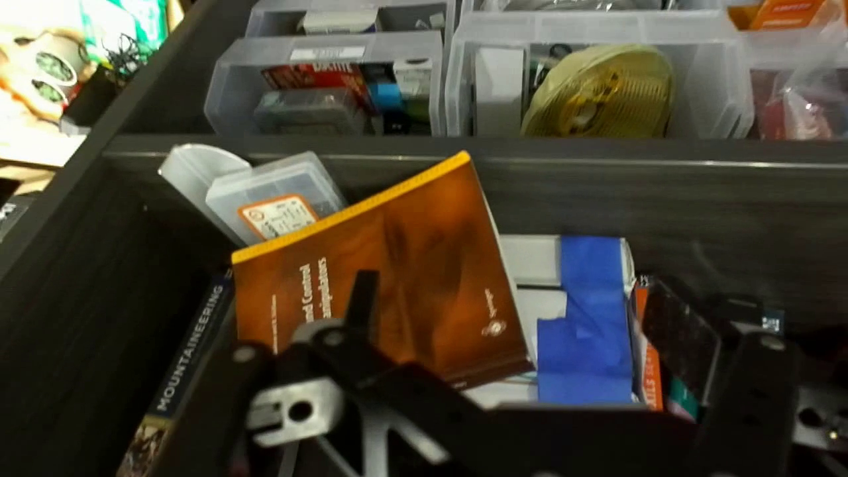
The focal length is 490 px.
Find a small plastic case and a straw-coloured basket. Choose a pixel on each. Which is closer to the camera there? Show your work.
Small plastic case: at (285, 192), depth ≈ 38.7 cm
Straw-coloured basket: at (629, 100), depth ≈ 55.2 cm
Depths: 38.7 < 55.2
Answer: small plastic case
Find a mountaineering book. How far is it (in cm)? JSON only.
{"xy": [189, 351], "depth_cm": 49.5}
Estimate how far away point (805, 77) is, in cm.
46.8
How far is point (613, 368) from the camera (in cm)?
34.4
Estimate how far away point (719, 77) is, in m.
0.483
